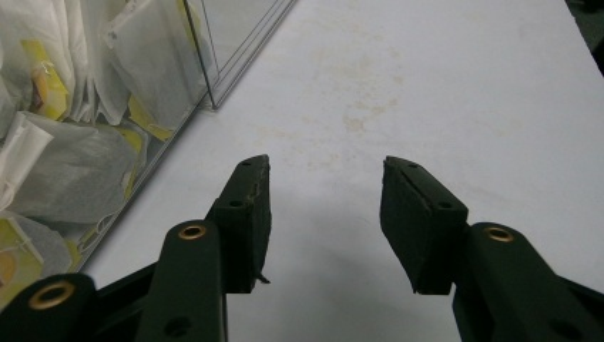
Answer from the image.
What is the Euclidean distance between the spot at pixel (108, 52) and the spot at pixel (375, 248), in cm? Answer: About 12.6 cm, straight-line.
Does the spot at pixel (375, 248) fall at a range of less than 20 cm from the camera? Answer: yes
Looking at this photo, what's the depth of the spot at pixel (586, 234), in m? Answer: 0.132 m or so.
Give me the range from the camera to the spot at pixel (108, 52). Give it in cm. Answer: Around 11.1 cm.
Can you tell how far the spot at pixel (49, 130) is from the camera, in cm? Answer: About 10.3 cm from the camera.
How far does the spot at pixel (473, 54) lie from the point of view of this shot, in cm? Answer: 20.9 cm or so.
